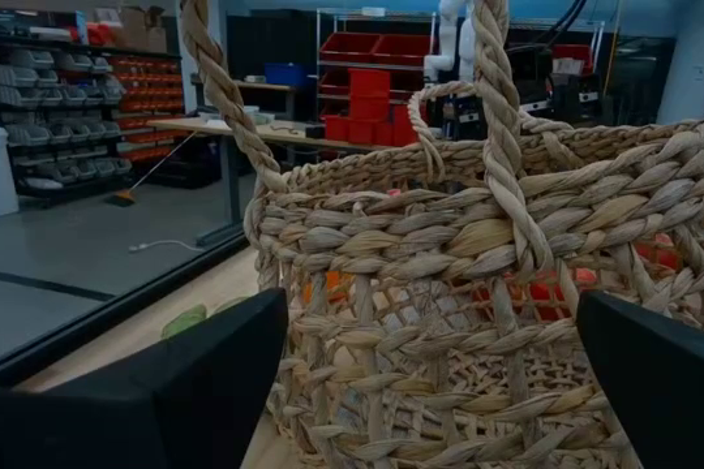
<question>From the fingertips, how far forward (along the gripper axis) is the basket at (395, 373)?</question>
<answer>25mm.</answer>
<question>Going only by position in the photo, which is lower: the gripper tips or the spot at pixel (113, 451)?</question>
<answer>The spot at pixel (113, 451).</answer>
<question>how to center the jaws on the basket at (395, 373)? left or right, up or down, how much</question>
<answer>Left: 13mm, down: 38mm.</answer>
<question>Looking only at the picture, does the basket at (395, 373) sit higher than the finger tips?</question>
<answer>No.</answer>
